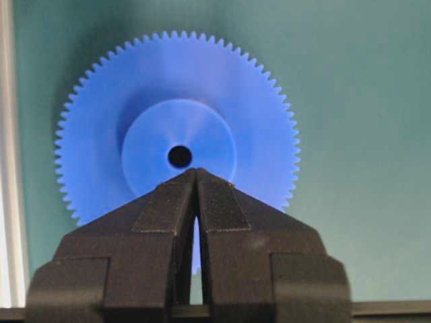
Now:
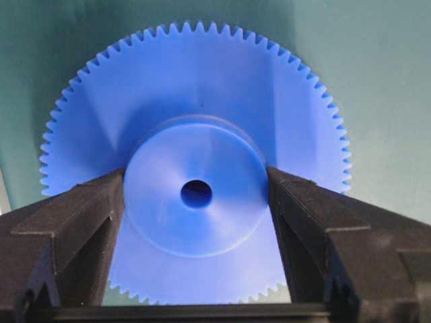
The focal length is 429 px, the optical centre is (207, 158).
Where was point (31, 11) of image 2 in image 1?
[63, 28]
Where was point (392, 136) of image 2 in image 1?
[330, 138]
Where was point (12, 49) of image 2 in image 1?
[44, 55]
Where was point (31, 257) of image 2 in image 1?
on the gripper
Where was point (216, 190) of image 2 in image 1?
[195, 156]
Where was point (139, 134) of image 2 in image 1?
[136, 114]
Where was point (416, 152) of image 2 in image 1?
[349, 152]
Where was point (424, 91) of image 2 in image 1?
[350, 104]
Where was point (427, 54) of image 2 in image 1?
[350, 77]
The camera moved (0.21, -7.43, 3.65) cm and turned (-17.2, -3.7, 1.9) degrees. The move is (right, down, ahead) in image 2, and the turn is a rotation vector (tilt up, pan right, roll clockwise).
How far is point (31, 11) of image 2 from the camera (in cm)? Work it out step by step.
In image 1: (63, 28)
Lens distortion: small
Corrected for the turn = (63, 28) rotated by (17.2, 3.7, -1.9) degrees = (67, -122)
Disparity in y = -122 − 11 = -133 px
Pixels from centre = -122 − 158 = -280 px
Depth = (focal length × move down − pixels from centre × move ahead) ÷ disparity = (429 × (-7.43) − (-280) × 3.65) ÷ (-133) = (-3187.47 − (-1022)) ÷ (-133) = -2165.47 ÷ (-133) = 16.3 cm
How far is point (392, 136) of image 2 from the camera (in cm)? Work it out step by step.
In image 1: (330, 138)
Lens distortion: small
Corrected for the turn = (330, 138) rotated by (17.2, 3.7, -1.9) degrees = (367, -4)
Disparity in y = -4 − 136 = -140 px
Pixels from centre = -4 − 158 = -162 px
Depth = (focal length × move down − pixels from centre × move ahead) ÷ disparity = (429 × (-7.43) − (-162) × 3.65) ÷ (-140) = (-3187.47 − (-591.3)) ÷ (-140) = -2596.17 ÷ (-140) = 18.5 cm
